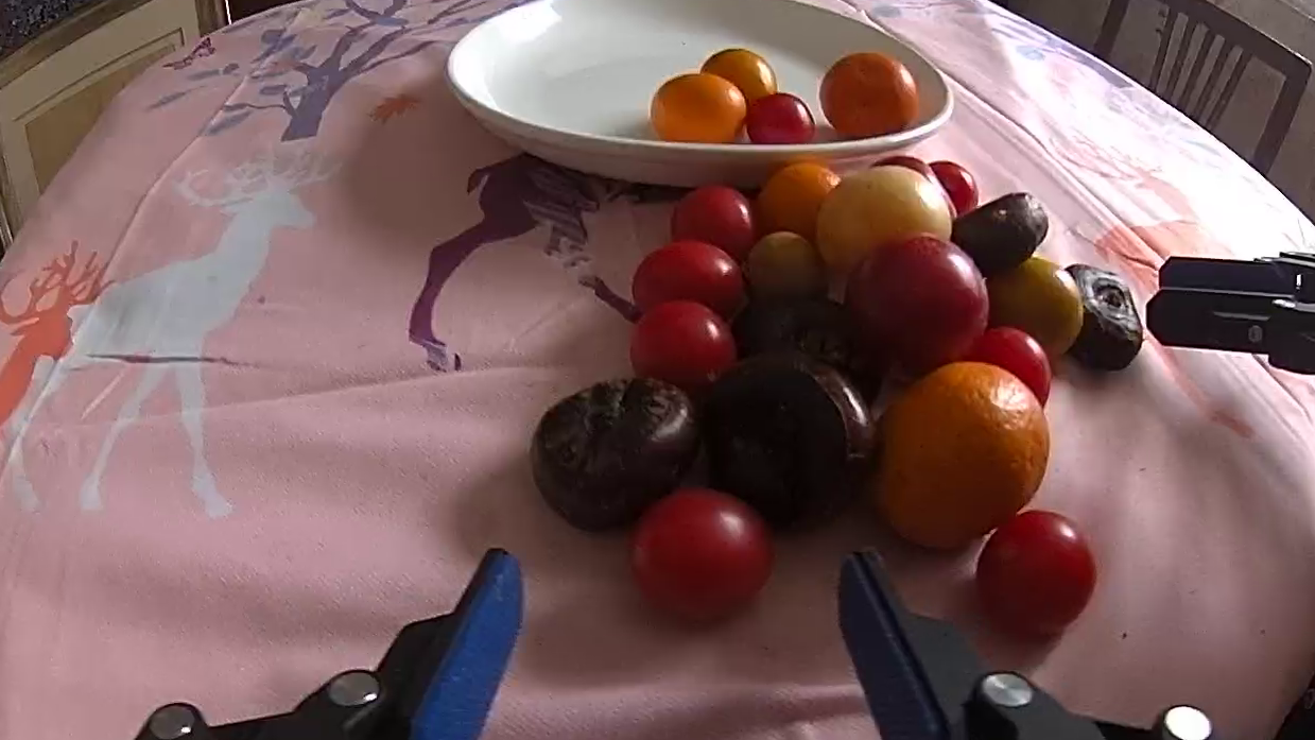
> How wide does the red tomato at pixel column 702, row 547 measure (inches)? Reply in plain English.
For the red tomato at pixel column 702, row 547, the width is 1.2 in.
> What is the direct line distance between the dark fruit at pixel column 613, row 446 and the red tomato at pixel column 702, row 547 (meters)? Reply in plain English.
The straight-line distance between the dark fruit at pixel column 613, row 446 and the red tomato at pixel column 702, row 547 is 0.032 m.
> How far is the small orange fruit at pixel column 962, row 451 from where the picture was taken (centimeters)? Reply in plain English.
The distance from the camera to the small orange fruit at pixel column 962, row 451 is 13.2 cm.
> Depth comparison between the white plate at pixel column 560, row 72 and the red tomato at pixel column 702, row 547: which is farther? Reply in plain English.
Between the red tomato at pixel column 702, row 547 and the white plate at pixel column 560, row 72, the one that lies farther from the camera is the white plate.
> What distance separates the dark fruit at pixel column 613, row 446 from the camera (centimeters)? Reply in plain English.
The distance from the camera to the dark fruit at pixel column 613, row 446 is 14.8 cm.
